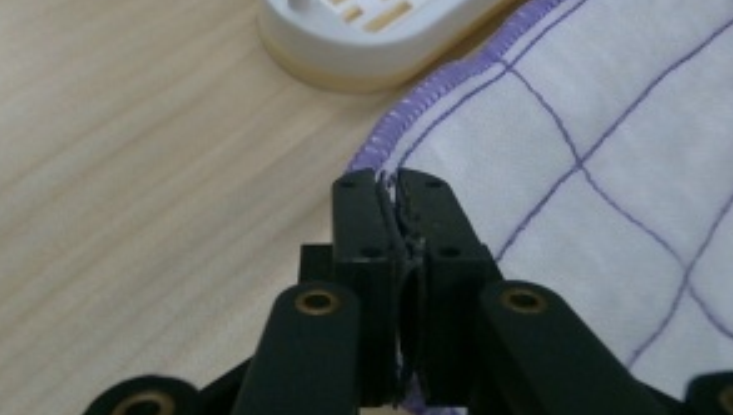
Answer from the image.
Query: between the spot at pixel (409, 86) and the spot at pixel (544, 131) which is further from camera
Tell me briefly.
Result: Probably the spot at pixel (409, 86).
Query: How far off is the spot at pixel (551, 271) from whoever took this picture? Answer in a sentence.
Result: Its depth is about 144 mm.
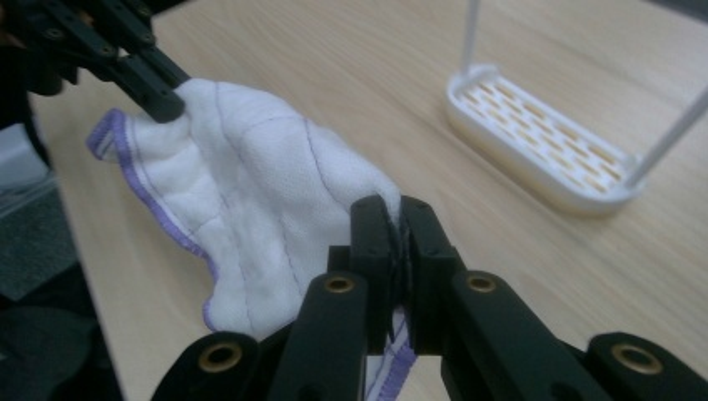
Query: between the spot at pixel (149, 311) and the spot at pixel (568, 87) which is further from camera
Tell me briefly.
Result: Probably the spot at pixel (568, 87).
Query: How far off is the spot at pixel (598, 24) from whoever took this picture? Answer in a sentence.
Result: Its depth is about 377 mm.
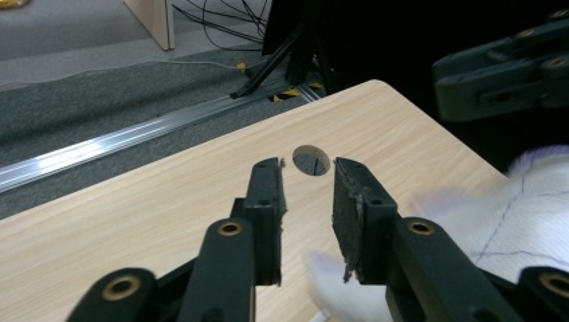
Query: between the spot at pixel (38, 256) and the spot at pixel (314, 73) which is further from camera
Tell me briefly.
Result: Probably the spot at pixel (314, 73).
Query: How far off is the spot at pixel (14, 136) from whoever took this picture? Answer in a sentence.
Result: Its depth is about 954 mm.
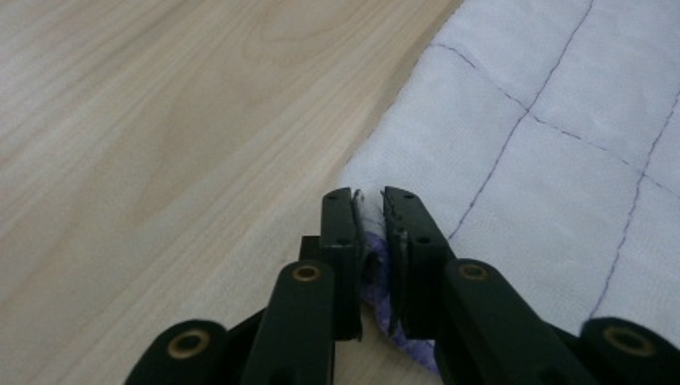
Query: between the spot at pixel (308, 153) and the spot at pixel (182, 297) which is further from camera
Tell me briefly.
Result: Probably the spot at pixel (308, 153).
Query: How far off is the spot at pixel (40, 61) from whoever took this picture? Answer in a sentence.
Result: Its depth is about 133 mm.
